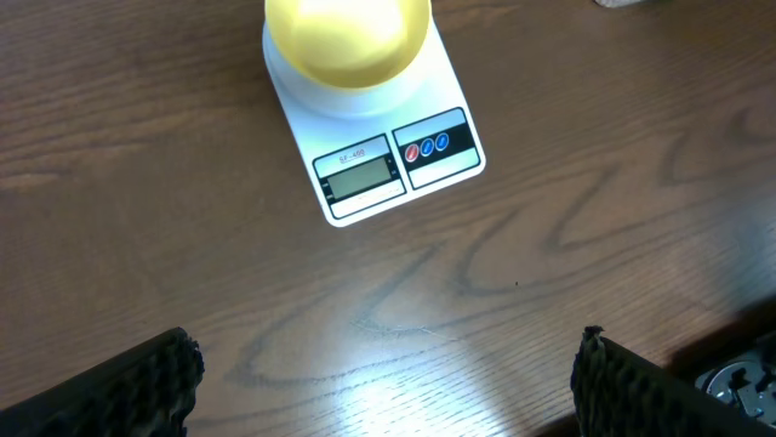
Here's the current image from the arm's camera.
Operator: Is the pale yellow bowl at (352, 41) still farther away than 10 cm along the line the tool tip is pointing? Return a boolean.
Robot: true
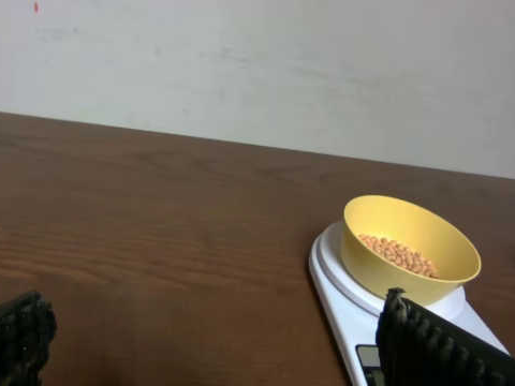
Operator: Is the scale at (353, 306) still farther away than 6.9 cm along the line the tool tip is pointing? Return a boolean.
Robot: true
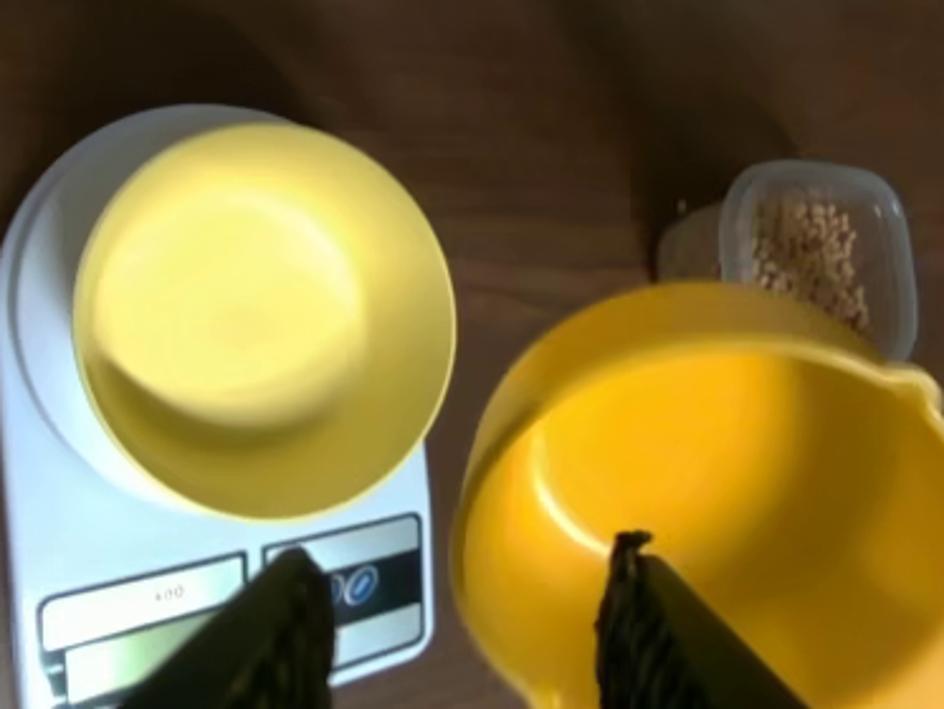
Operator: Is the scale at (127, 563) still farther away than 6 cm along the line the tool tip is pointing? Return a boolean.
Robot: true
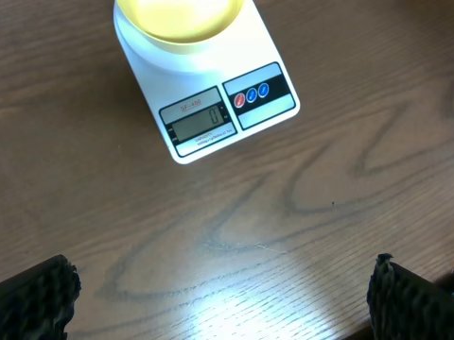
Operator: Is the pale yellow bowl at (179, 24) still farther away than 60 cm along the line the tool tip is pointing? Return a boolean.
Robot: false
